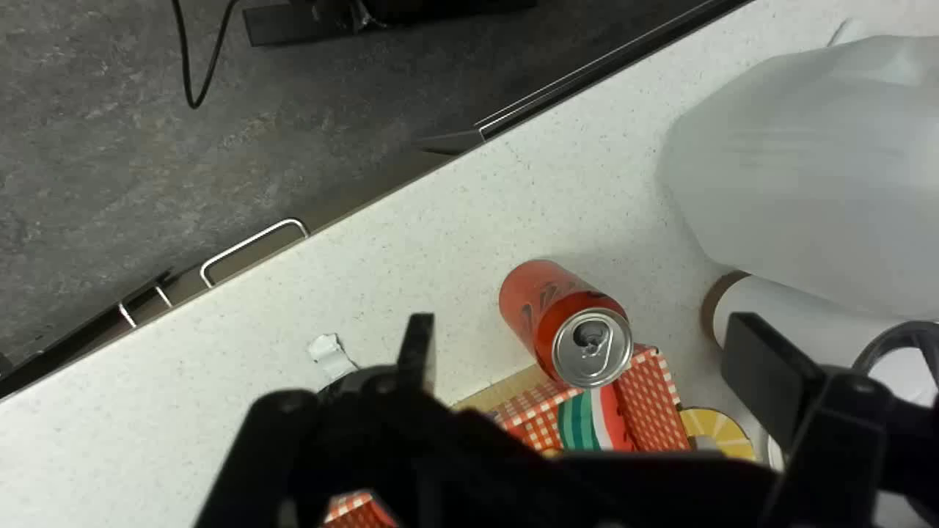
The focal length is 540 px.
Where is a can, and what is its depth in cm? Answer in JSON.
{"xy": [568, 323], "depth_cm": 33.4}
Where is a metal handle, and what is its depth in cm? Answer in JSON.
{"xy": [285, 222], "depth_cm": 51.6}
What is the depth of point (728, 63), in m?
0.443
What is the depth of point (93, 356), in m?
0.403
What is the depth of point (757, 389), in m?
0.141
